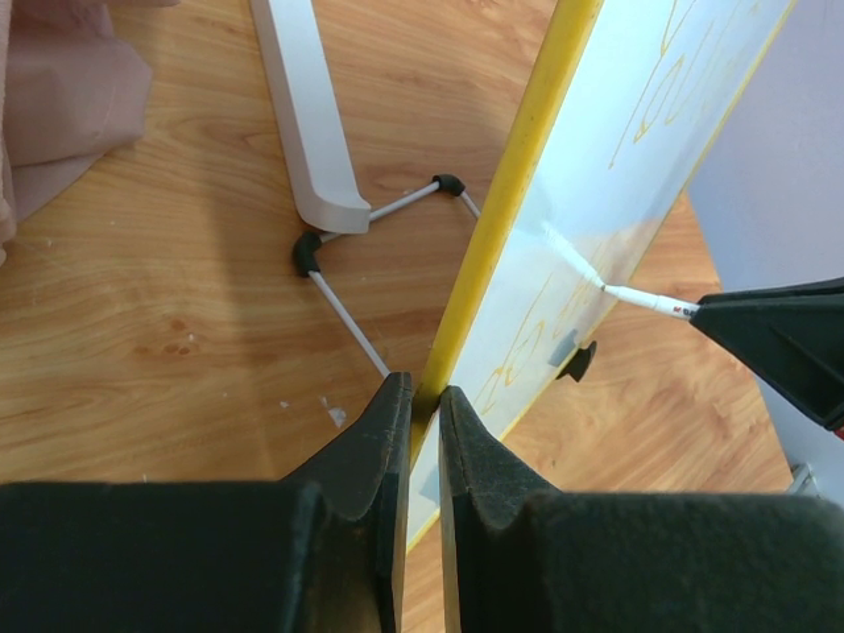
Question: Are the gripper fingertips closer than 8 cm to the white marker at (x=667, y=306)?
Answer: no

